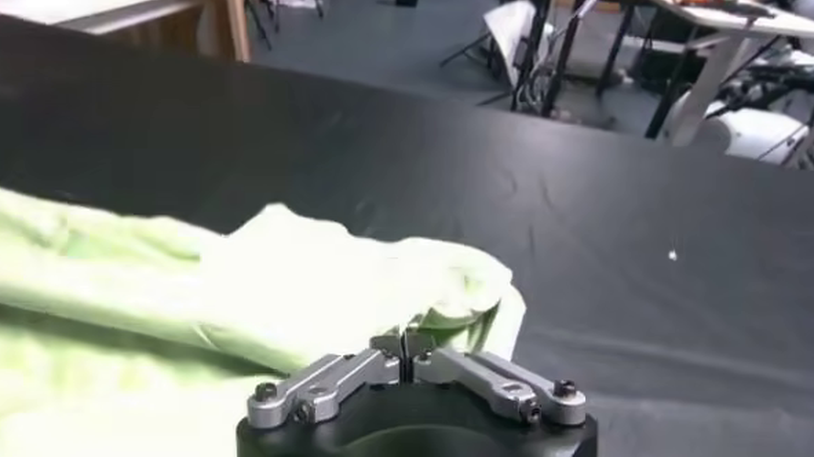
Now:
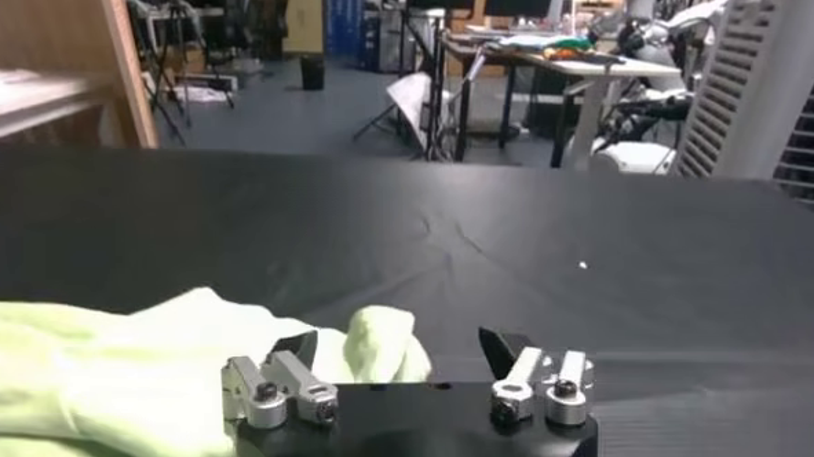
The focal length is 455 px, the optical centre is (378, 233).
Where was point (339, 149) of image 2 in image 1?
[424, 75]
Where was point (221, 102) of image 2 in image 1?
[310, 9]
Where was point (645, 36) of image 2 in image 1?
out of view
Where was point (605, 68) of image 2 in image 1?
[747, 21]
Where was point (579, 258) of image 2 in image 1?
[666, 244]
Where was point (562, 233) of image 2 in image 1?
[655, 215]
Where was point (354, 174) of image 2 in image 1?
[445, 117]
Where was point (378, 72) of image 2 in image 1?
out of view
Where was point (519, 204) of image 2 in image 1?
[614, 176]
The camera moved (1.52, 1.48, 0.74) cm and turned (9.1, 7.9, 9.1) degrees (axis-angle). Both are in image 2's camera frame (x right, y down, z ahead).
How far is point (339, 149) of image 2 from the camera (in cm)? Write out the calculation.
Same point in image 1: (424, 75)
Lens distortion: small
Without the rotation = (424, 75) rotated by (-9.1, -7.9, -9.1) degrees = (342, 152)
Shift in x = 342 − 339 = 3 px, too small to triangulate
Estimated depth ≈ 320.4 cm
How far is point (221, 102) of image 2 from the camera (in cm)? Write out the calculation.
Same point in image 1: (310, 9)
Lens distortion: small
Without the rotation = (310, 9) rotated by (-9.1, -7.9, -9.1) degrees = (222, 104)
Shift in y = 104 − 102 = 2 px, too small to triangulate
Estimated depth ≈ 430.1 cm
